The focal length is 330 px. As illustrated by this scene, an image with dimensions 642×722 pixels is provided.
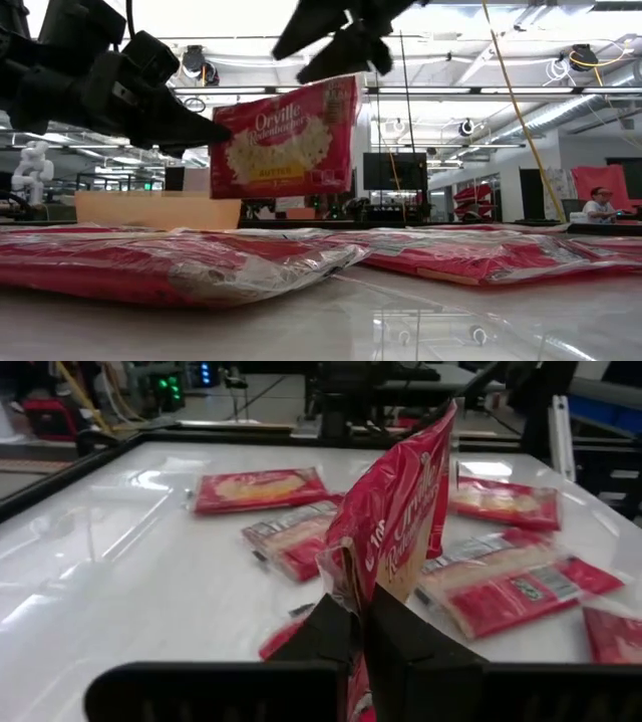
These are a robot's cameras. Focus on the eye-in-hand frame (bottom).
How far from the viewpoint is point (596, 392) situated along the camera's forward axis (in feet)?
7.869

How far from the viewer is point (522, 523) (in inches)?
14.16

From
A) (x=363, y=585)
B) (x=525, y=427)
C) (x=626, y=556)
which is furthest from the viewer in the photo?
(x=525, y=427)

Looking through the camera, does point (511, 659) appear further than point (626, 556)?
No

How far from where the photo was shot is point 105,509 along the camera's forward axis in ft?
1.282

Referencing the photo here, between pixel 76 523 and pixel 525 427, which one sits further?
pixel 525 427

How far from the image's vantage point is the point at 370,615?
8.2cm

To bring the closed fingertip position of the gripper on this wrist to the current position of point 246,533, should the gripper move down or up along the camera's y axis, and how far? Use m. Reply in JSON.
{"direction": "up", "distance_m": 0.032}

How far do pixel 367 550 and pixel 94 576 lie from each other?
0.290m

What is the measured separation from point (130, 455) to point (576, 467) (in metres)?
0.798

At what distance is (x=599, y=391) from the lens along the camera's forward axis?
2.390 m

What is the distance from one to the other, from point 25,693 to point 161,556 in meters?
0.143

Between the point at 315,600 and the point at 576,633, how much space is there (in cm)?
19.7

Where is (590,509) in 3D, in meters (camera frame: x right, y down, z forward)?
(0.337, -0.044, 0.406)

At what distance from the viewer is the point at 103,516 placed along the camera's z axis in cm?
37.6

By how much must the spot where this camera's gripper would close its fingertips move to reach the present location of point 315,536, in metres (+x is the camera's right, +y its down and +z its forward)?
(-0.018, -0.028, 0.216)

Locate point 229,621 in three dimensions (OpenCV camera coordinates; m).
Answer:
(-0.071, 0.058, 0.245)

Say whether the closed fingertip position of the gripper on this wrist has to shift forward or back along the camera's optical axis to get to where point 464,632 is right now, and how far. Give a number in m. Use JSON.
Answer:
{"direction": "forward", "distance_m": 0.121}

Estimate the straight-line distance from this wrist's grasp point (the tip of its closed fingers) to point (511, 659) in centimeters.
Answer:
16.9

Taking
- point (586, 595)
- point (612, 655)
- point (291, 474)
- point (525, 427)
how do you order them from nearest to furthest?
point (612, 655)
point (586, 595)
point (291, 474)
point (525, 427)

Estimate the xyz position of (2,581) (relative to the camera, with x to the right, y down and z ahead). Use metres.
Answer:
(-0.278, 0.031, 0.279)

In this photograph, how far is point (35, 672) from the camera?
0.206 meters

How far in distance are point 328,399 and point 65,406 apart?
3836 millimetres

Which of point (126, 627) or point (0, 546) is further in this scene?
point (0, 546)

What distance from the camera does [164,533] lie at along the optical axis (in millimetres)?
349

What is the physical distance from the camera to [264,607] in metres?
0.257

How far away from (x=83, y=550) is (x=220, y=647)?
0.202m
